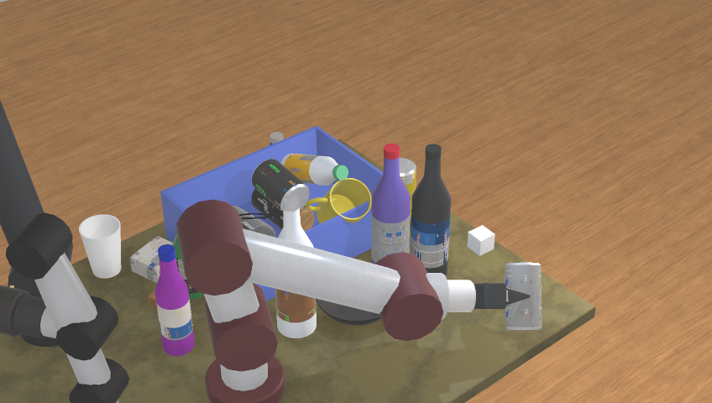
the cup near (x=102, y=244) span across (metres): 0.07
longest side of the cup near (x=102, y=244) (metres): 0.13
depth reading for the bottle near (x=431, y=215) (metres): 2.27
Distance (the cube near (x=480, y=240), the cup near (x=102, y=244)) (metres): 0.76
